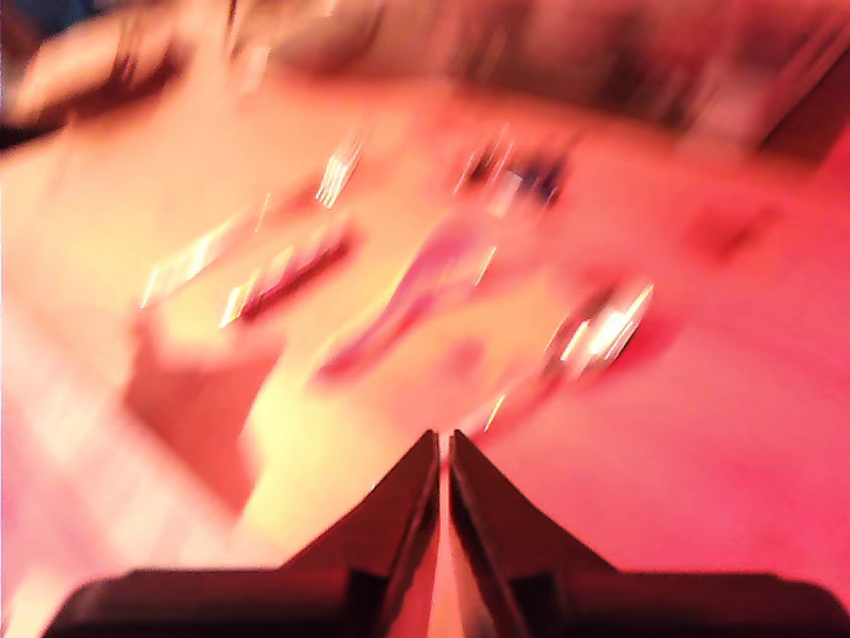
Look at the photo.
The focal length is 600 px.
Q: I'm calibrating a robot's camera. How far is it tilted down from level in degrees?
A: ~47 deg
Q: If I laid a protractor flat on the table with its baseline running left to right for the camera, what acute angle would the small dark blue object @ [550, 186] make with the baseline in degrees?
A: ~62 deg
